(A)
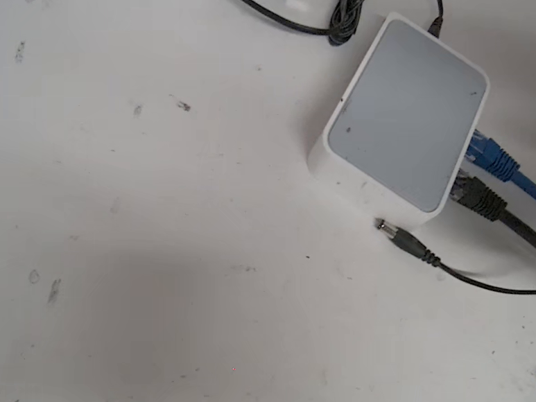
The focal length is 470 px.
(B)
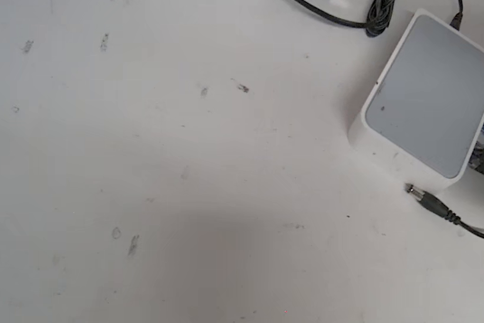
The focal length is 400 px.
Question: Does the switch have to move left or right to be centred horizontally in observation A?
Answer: Left

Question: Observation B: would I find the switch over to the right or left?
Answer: Right

